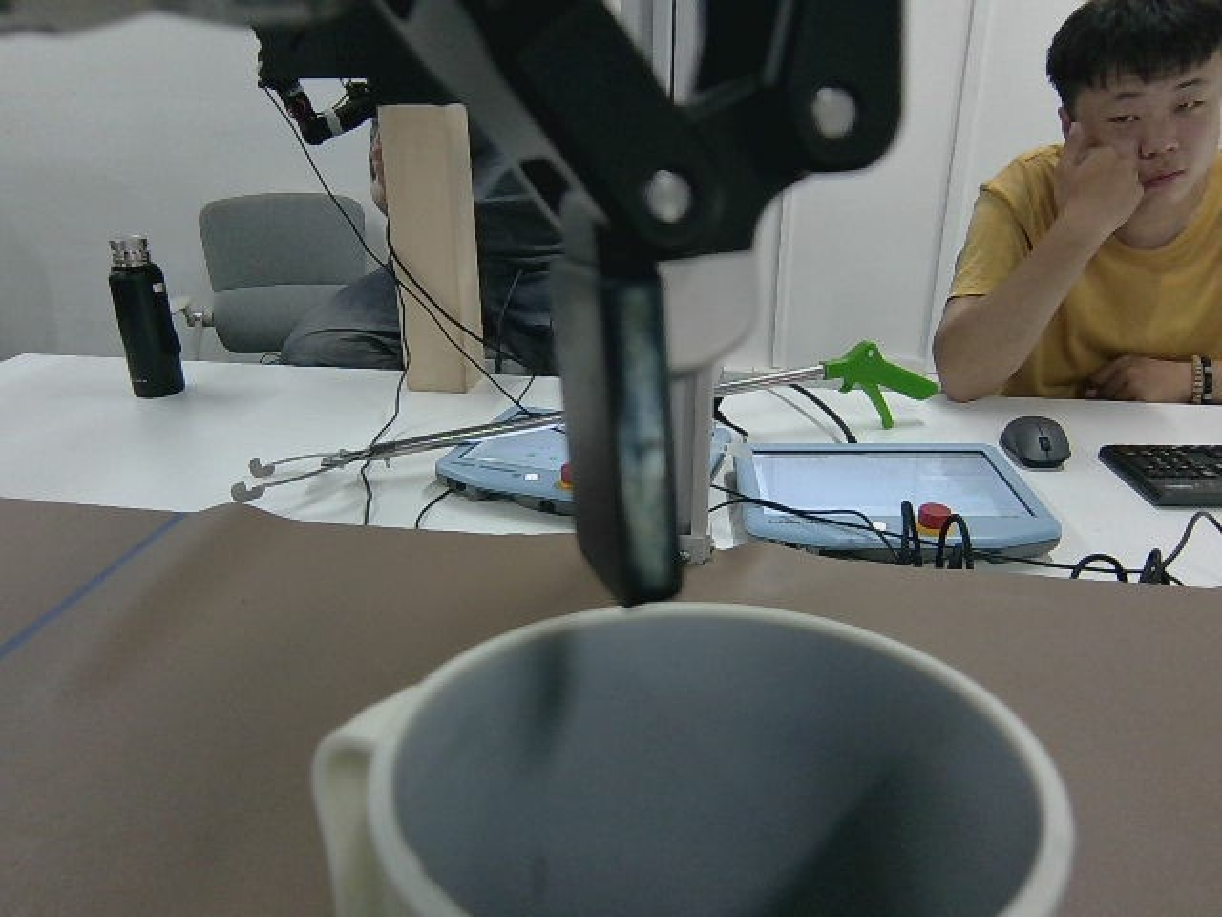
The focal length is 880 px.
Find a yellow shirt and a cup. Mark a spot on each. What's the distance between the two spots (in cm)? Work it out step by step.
Yellow shirt: pixel (1138, 300), depth ~ 124.4 cm
Cup: pixel (669, 759), depth ~ 15.0 cm
Gap in the image plane ~ 78.0 cm
Depth gap = 124.4 - 15.0 = 109.4 cm
Total distance = sqrt(gap in the image plane**2 + depth gap**2) = sqrt(78.0**2 + 109.4**2) = 134.4 cm
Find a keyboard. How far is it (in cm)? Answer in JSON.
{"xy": [1173, 476], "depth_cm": 97.0}
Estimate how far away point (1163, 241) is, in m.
1.21
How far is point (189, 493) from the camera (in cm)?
99.4
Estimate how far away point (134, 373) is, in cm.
127.9
